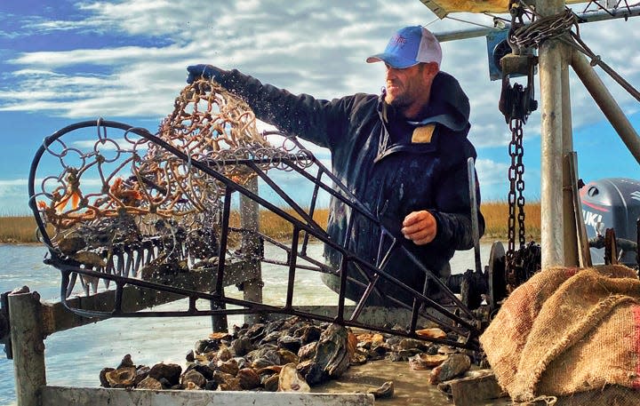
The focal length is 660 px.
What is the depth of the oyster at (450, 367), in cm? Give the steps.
Edges: (428, 378), (471, 362)
Real size: about 22.5 cm
Size in pixels = sqrt((471 - 428)^2 + (378 - 362)^2) = 46 px
Distance from the camera = focal length * real size / size in pixels = 660 * 22.5 / 46 = 322.8 cm
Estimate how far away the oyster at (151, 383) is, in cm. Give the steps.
Edges: (136, 387), (162, 388)
Real size: about 13.4 cm
Size in pixels = sqrt((162 - 136)^2 + (388 - 387)^2) = 26 px
Distance from the camera = focal length * real size / size in pixels = 660 * 13.4 / 26 = 340.2 cm
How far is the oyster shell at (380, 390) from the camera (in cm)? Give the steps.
Edges: (370, 393), (392, 381)
Real size: about 12.3 cm
Size in pixels = sqrt((392 - 370)^2 + (393 - 381)^2) = 25 px
Distance from the camera = focal length * real size / size in pixels = 660 * 12.3 / 25 = 324.7 cm
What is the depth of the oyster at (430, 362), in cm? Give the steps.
Edges: (408, 359), (446, 359)
Real size: about 20.4 cm
Size in pixels = 446 - 408 = 38 px
Distance from the camera = focal length * real size / size in pixels = 660 * 20.4 / 38 = 354.3 cm
